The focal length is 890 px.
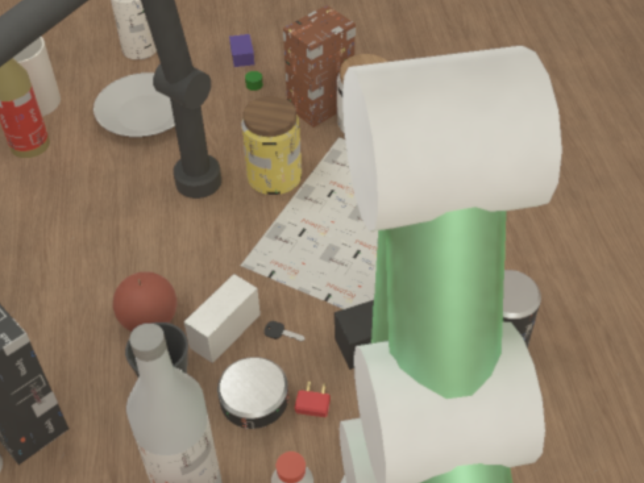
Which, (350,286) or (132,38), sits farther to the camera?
(132,38)

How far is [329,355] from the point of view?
1152mm

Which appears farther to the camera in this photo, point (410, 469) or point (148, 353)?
point (148, 353)

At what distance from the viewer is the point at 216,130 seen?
1.436 m

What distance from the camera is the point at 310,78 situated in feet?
4.475

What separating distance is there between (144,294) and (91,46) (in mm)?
639

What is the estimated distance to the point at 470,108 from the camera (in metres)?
0.514

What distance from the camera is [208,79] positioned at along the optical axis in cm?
120.7

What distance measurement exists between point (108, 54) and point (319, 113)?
1.360 ft

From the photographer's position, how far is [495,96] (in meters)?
0.517

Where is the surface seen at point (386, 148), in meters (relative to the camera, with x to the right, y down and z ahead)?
(0.037, -0.053, 0.507)

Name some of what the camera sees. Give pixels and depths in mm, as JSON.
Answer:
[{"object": "plug", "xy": [312, 402], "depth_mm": 1091}, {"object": "box", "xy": [316, 62], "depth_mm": 1345}, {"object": "plate", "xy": [133, 107], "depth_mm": 1470}]

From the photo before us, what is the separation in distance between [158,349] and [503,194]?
1.296 ft

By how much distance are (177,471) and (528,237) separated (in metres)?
0.617

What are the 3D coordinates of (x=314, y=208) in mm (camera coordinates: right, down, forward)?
(-12, -49, 1321)

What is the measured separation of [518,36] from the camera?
1592mm

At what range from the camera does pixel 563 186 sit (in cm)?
134.5

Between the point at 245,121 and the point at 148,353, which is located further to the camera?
the point at 245,121
